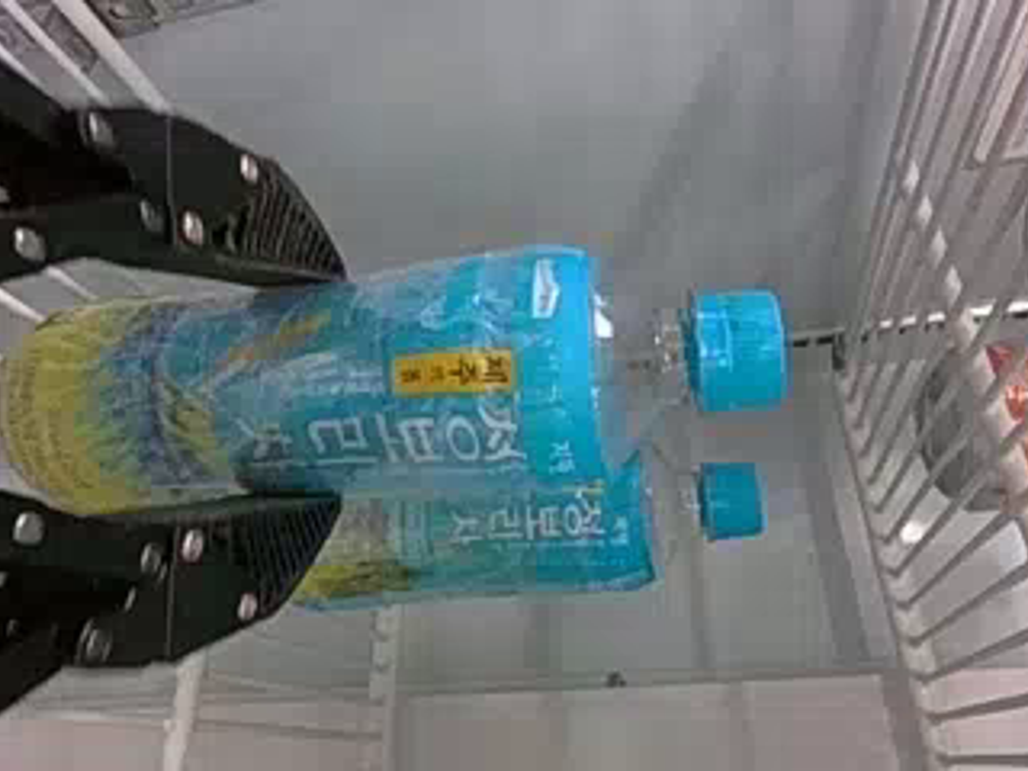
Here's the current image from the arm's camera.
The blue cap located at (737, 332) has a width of 2.4 cm.
